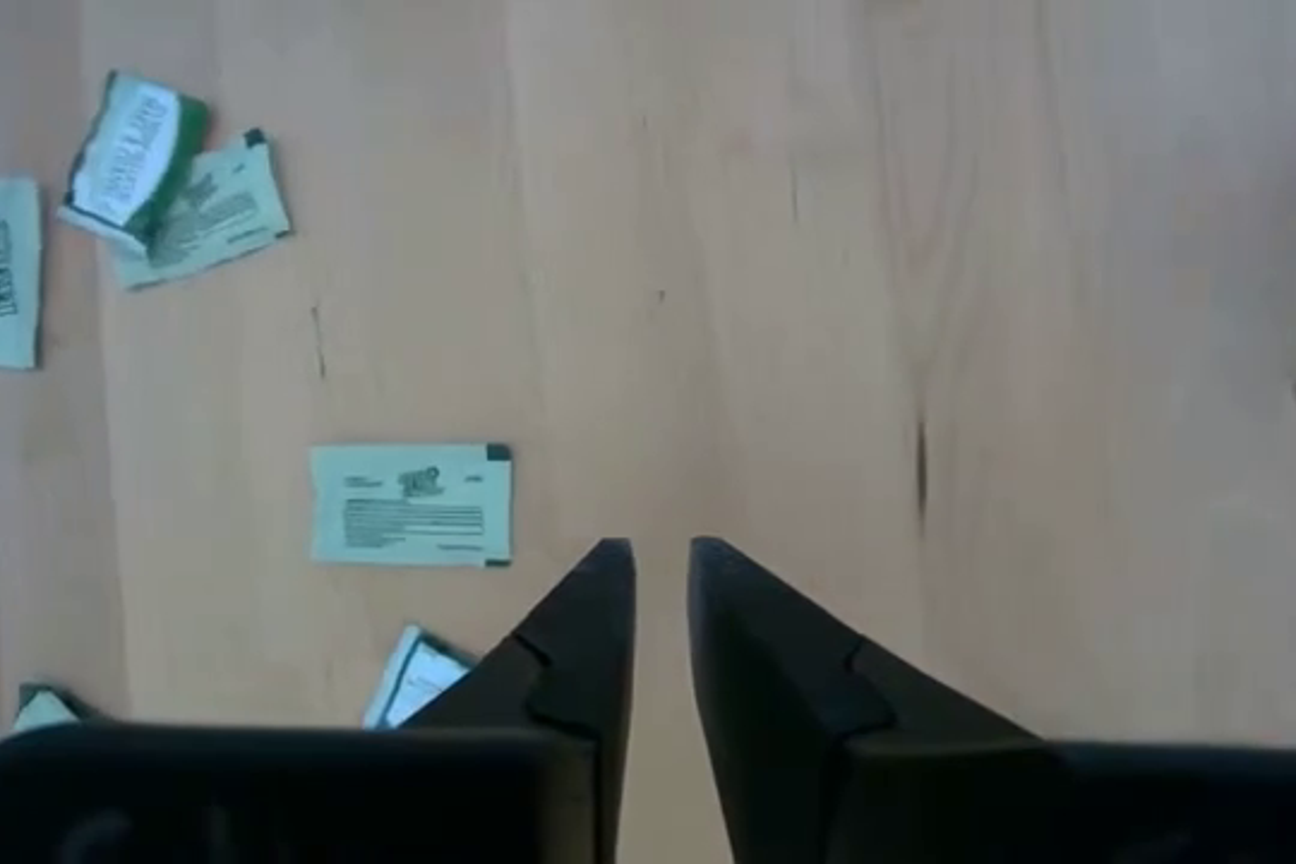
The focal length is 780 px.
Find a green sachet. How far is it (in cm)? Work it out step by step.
Pixel: (142, 142)
Opposite edges: (103, 235), (165, 87)
Size in the image = sqrt((165 - 103)^2 + (235 - 87)^2) = 160 px
Actual size ≈ 5.0 cm
Distance from the camera = focal length * actual size / size in the image = 780 * 5.0 / 160 = 24.4 cm
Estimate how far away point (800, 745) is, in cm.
6.6
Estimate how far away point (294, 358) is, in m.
0.231
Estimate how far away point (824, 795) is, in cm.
6.1
